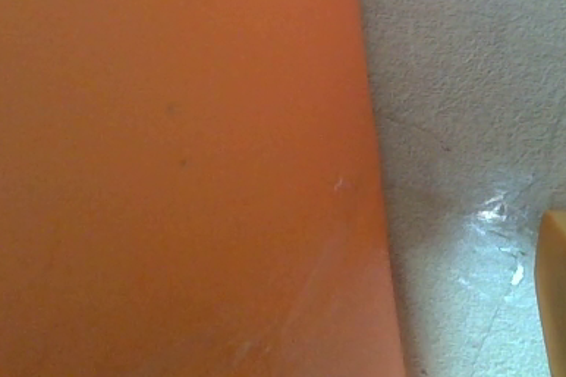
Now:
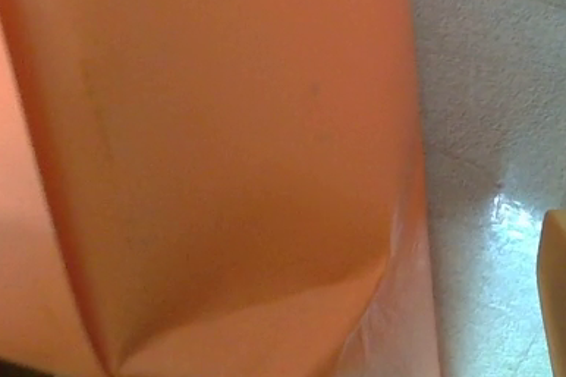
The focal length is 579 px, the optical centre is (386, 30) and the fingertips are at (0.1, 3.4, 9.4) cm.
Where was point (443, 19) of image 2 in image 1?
out of view
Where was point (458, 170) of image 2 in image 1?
[405, 136]
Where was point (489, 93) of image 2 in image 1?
[429, 49]
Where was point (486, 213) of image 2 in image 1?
[436, 180]
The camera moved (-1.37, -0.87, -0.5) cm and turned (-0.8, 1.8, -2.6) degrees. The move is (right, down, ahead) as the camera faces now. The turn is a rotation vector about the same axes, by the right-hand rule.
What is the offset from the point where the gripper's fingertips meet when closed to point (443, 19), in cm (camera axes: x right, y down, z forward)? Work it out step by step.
Match in image 1: out of view, so can't triangulate
Depth by eye: about 10.0 cm
Right of the camera = (x - centre x) * depth / focal length = (443 - 386) * 10.0 / 579 = 1.0 cm
Down from the camera = (y - centre y) * depth / focal length = (19 - 30) * 10.0 / 579 = -0.2 cm
From the fingertips = (right, down, depth) - fingertips = (1.0, -0.2, 10.0) - (0.1, 3.4, 9.4) = (0.9, -3.6, 0.6) cm
Is that point where the fingertips would close? no
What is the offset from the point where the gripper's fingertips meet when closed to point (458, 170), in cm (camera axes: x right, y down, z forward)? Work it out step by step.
Match in image 1: (405, 136)
Lens distortion: small
With the camera's turn undone = (405, 136) rotated by (0.8, -1.8, 2.6) degrees = (382, 128)
Disparity in x = 382 - 458 = -76 px
Pixels from centre = 382 - 386 = -4 px
Depth = (focal length * move right - pixels from centre * move ahead) / disparity = (579 * (-1.37) - (-4) * (-0.5)) / (-76) = (-793.23 - 2) / (-76) = -795.23 / (-76) = 10.5 cm
Right of the camera = (x - centre x) * depth / focal length = (458 - 386) * 10.5 / 579 = 1.3 cm
Down from the camera = (y - centre y) * depth / focal length = (170 - 30) * 10.5 / 579 = 2.5 cm
From the fingertips = (right, down, depth) - fingertips = (1.3, 2.5, 10.5) - (0.1, 3.4, 9.4) = (1.2, -0.9, 1.1) cm
Is that point where the fingertips would close? maybe
